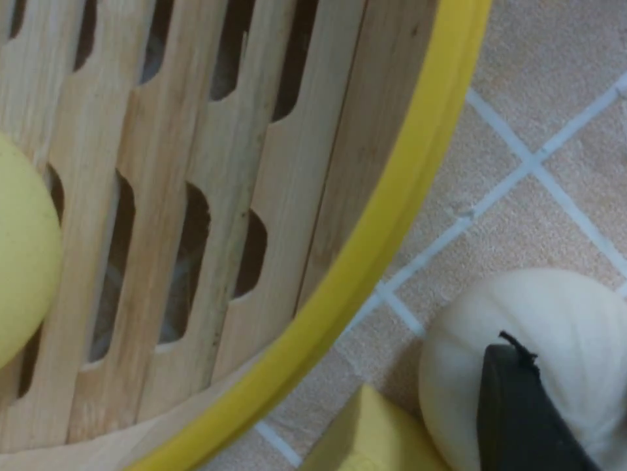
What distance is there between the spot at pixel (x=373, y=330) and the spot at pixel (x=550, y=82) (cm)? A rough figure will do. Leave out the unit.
8
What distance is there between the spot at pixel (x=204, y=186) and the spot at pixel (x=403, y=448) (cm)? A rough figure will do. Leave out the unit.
7
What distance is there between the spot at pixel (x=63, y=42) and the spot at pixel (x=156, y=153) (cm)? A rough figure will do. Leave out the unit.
3
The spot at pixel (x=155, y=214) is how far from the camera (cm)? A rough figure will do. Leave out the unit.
13
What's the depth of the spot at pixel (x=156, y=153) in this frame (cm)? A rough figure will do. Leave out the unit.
12
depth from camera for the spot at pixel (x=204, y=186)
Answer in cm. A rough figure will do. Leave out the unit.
12
